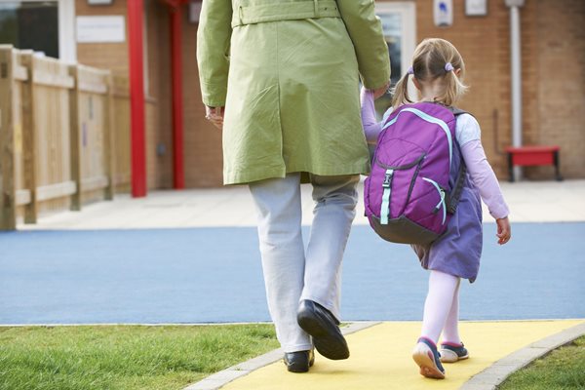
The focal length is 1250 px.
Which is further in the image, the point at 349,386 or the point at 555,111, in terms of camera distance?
the point at 555,111

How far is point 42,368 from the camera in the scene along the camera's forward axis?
4.47 metres

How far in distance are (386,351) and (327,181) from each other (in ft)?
2.63

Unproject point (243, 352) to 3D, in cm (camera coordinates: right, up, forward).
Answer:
(-20, -63, 500)

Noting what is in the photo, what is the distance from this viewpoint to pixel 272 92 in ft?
14.5

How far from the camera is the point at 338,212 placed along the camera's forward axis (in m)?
4.52

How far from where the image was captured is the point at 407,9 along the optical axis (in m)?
18.9

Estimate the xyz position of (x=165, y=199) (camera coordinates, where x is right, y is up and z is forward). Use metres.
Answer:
(-1.64, -0.06, 16.22)

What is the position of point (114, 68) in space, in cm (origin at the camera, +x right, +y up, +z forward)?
(-255, 181, 1800)

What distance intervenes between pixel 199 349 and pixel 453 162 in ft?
4.37

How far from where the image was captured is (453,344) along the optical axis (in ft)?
15.3

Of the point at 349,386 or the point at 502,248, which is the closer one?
the point at 349,386

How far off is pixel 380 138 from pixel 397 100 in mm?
228

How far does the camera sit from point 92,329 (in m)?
5.79

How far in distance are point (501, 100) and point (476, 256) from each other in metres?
14.8

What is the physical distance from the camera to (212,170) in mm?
19328

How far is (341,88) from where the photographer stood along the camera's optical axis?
4434 millimetres

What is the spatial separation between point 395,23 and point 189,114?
3.43 metres

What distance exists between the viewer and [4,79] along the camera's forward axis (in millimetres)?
11570

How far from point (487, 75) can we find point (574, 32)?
1455 millimetres

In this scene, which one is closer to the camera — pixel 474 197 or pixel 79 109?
pixel 474 197

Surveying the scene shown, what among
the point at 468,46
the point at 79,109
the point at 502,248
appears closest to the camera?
the point at 502,248

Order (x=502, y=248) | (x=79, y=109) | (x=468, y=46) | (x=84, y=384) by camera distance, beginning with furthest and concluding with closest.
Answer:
(x=468, y=46)
(x=79, y=109)
(x=502, y=248)
(x=84, y=384)
